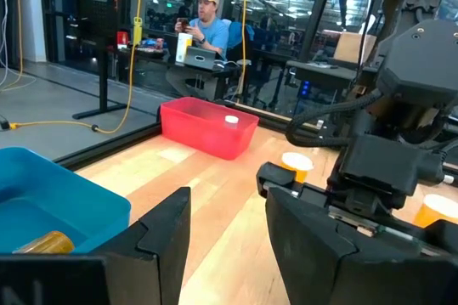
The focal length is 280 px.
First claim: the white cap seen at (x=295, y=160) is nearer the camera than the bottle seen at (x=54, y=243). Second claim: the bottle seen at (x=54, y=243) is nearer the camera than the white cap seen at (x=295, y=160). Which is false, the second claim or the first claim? the first claim
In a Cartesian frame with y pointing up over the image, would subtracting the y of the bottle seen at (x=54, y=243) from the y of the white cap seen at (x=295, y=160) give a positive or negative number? positive
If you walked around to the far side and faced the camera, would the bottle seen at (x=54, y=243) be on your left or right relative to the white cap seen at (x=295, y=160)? right
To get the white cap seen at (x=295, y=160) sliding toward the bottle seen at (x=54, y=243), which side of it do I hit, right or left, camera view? right
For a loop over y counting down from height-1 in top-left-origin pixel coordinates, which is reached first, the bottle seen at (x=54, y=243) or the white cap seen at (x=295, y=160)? the bottle
